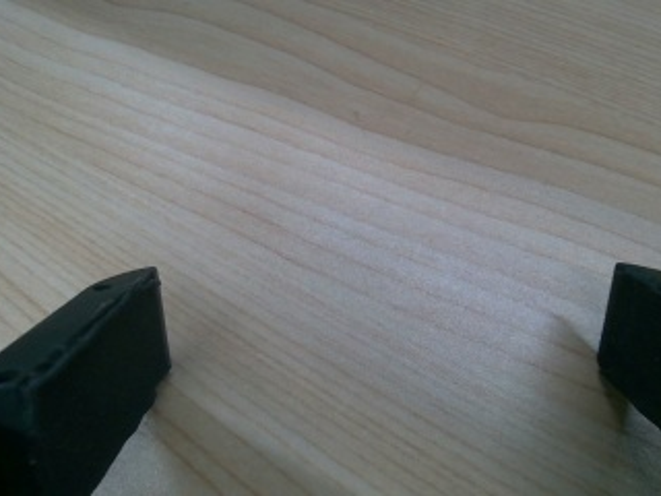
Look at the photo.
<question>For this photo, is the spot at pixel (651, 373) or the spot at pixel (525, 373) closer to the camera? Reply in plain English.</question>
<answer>Comparing how far the spot at pixel (651, 373) and the spot at pixel (525, 373) are from the camera, the nearer is the spot at pixel (651, 373).</answer>
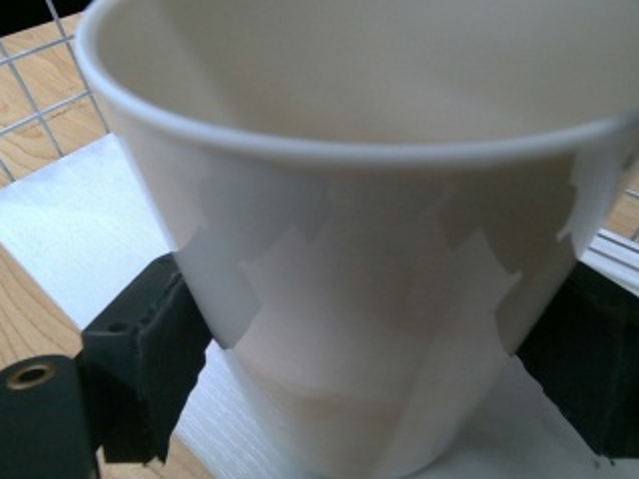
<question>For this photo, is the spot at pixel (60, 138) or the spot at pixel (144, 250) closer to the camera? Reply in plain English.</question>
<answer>Comparing how far the spot at pixel (60, 138) and the spot at pixel (144, 250) are from the camera, the nearer is the spot at pixel (144, 250).</answer>
